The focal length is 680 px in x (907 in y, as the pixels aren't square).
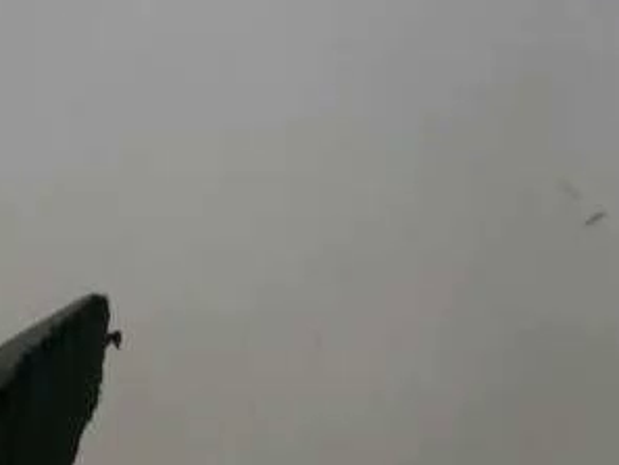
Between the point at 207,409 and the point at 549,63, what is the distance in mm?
243

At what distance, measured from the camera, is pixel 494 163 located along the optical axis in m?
0.380

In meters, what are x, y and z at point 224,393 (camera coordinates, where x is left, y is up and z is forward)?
(0.051, -0.072, 0.401)

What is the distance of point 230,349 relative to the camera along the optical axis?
399 millimetres

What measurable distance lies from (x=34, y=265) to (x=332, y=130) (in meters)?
0.185

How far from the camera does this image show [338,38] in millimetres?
380

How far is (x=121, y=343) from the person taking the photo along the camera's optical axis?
0.402 meters

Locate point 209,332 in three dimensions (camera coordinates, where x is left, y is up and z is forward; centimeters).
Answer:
(5.9, -4.5, 39.8)

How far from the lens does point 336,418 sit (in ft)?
1.307

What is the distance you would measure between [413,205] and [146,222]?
0.502ft

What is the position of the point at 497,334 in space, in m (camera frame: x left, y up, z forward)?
(-0.108, -0.045, 0.388)

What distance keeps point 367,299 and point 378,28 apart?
0.112 m

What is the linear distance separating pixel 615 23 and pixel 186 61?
0.233 metres

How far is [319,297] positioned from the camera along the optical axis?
1.289ft

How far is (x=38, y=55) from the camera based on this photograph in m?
0.390

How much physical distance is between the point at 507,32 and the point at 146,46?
19.7 cm

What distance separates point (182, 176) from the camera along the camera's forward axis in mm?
391

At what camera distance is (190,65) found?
386 millimetres
